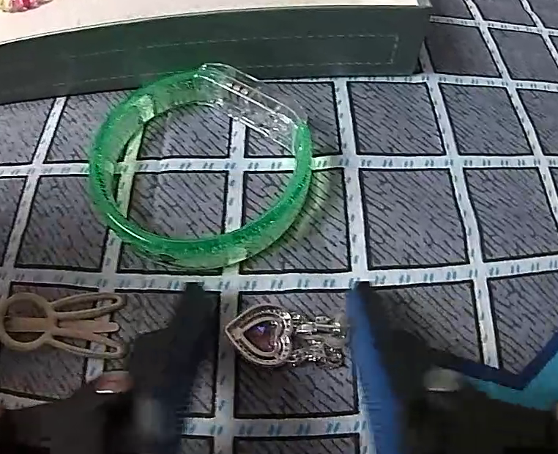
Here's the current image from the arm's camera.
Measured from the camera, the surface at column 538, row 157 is 0.156 m away.
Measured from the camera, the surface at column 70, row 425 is 0.067 m away.
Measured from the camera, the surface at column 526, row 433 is 0.067 m away.
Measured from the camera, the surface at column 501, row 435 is 0.068 m away.
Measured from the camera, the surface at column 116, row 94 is 0.171 m away.
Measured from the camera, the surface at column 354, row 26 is 0.150 m away.
